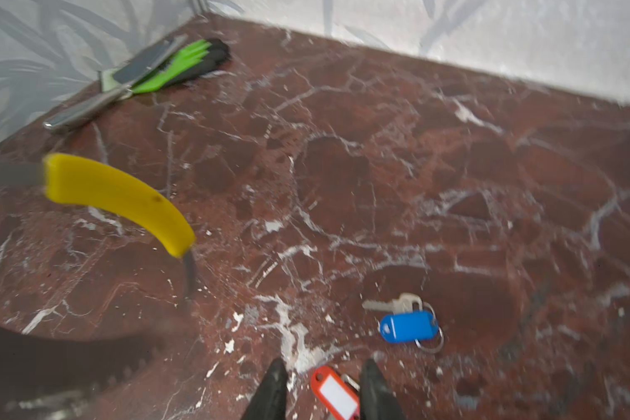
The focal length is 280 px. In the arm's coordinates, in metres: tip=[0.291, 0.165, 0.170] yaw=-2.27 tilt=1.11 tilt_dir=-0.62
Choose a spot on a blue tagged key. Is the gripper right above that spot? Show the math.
Blue tagged key: at (406, 326)
Where the gripper would land: (347, 407)
Gap right in the image ≈ 0.055 m
Gap up in the image ≈ 0.054 m
Image right, in the arm's axes = (cos(yaw), sin(yaw)) = (cos(-2.27), sin(-2.27)) = (-0.644, -0.765)
Image up, in the arm's axes = (-sin(yaw), cos(yaw)) = (0.765, -0.644)
Move = gap right × image right + gap up × image up = 0.055 × (-0.644, -0.765) + 0.054 × (0.765, -0.644) = (0.006, -0.077) m
Target = tip + move = (0.291, 0.165) + (0.006, -0.077) = (0.297, 0.088) m
Length of the move = √(0.006² + (-0.077)²) = 0.077 m
Lined up (within 0.02 m)? 0.077 ≥ 0.02, so no
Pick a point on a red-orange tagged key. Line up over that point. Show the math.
Red-orange tagged key: at (336, 398)
Where the gripper would land: (347, 407)
Gap right in the image ≈ -0.009 m
Gap up in the image ≈ 0.006 m
Image right, in the arm's axes = (cos(yaw), sin(yaw)) = (cos(-2.27), sin(-2.27)) = (-0.644, -0.765)
Image up, in the arm's axes = (-sin(yaw), cos(yaw)) = (0.765, -0.644)
Move = gap right × image right + gap up × image up = -0.009 × (-0.644, -0.765) + 0.006 × (0.765, -0.644) = (0.010, 0.003) m
Target = tip + move = (0.291, 0.165) + (0.010, 0.003) = (0.301, 0.168) m
Length of the move = √(0.010² + 0.003²) = 0.010 m
Lined up already (within 0.02 m)? 0.010 < 0.02, so yes
